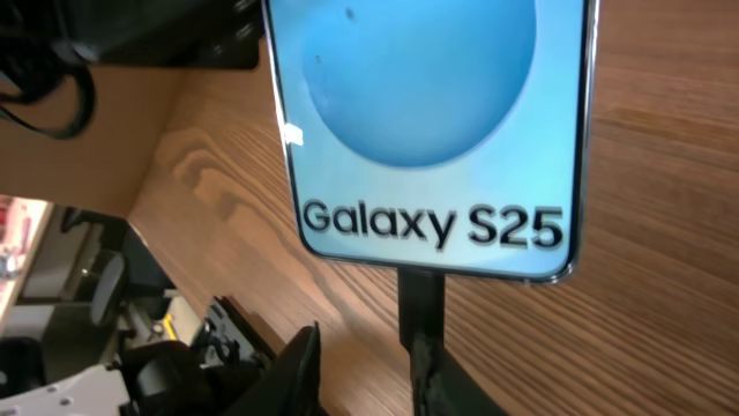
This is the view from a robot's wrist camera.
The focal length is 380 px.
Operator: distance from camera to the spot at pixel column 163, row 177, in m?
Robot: 0.702
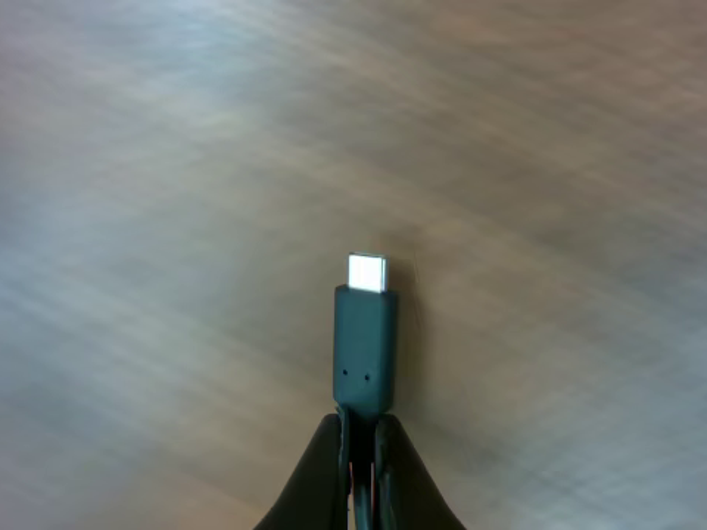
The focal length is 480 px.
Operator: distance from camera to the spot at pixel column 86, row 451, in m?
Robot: 0.122
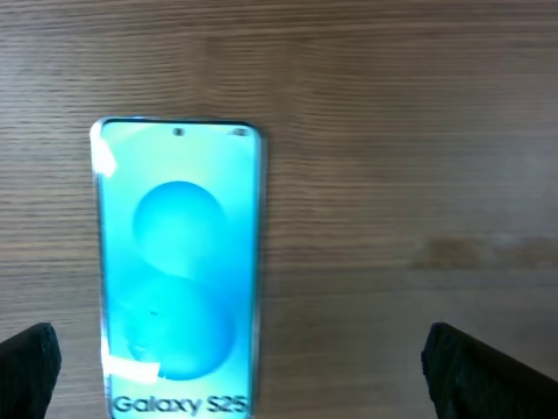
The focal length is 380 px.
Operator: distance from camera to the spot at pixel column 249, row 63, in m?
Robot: 0.163
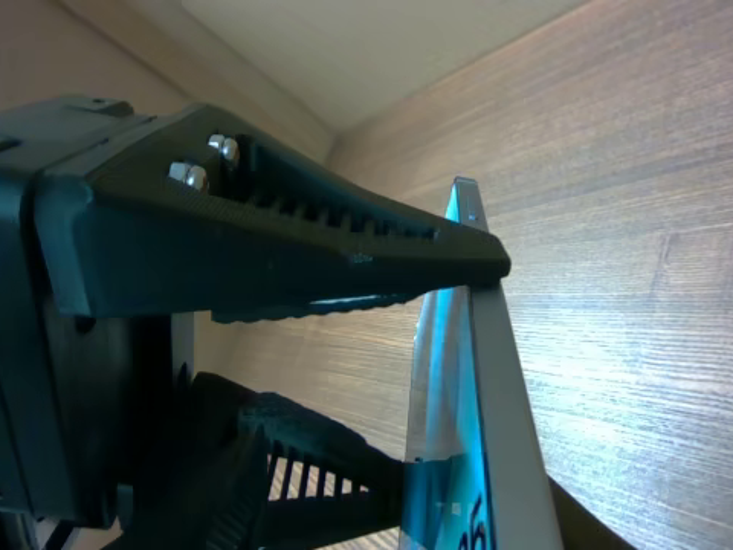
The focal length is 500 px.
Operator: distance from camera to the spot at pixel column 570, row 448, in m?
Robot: 0.270
